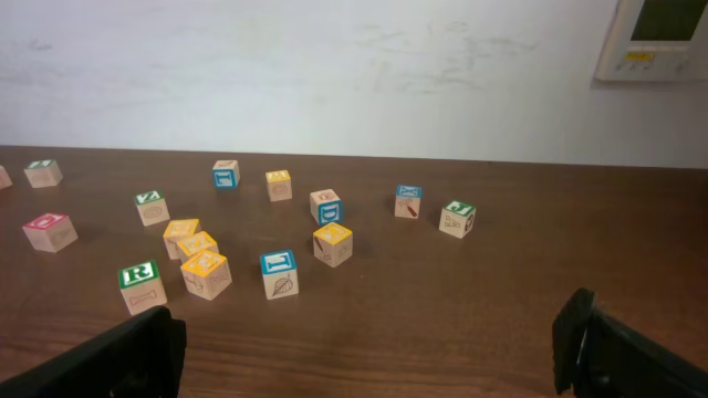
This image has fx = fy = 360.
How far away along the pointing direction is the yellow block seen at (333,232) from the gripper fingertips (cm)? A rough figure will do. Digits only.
25

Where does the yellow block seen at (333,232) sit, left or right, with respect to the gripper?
left

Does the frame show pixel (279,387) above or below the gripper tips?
below

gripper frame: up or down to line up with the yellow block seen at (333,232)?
down

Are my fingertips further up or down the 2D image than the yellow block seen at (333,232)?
down

